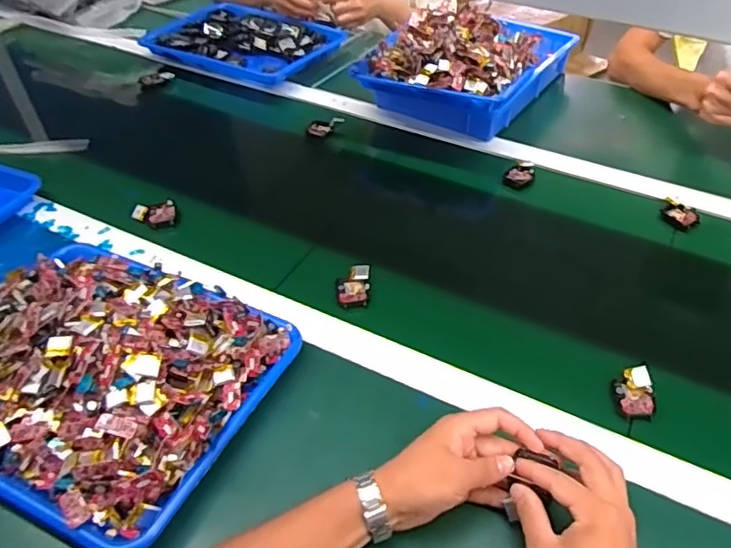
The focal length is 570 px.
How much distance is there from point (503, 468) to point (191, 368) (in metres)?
0.288

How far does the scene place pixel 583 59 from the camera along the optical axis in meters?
2.315

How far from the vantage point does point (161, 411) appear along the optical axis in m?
0.505

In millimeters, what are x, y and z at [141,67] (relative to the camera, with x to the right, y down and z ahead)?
(-471, -441, 1266)

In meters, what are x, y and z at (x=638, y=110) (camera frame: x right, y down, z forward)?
(0.489, -0.292, 0.964)

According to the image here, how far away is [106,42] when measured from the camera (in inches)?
45.84

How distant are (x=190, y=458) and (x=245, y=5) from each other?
3.274ft

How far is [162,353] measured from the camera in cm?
52.9

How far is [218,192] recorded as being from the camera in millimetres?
2018

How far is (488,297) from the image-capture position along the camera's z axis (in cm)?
105.9

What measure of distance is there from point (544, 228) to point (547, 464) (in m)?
0.643

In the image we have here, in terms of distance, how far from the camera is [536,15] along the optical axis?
236.7 cm

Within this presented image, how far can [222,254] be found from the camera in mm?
786

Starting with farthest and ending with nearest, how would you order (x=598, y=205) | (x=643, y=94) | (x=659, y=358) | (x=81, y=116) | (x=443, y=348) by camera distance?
(x=81, y=116)
(x=659, y=358)
(x=643, y=94)
(x=598, y=205)
(x=443, y=348)

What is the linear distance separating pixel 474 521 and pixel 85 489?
1.019 feet

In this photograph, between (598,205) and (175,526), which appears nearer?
(175,526)

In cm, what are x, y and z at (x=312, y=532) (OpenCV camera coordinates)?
(-3.6, 18.5, 41.4)

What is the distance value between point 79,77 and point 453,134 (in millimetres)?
900

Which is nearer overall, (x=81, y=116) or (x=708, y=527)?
(x=708, y=527)

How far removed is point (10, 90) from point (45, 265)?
3.584ft

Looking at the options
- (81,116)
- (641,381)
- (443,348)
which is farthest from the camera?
(81,116)

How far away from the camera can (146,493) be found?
18.62 inches

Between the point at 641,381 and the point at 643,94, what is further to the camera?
the point at 643,94
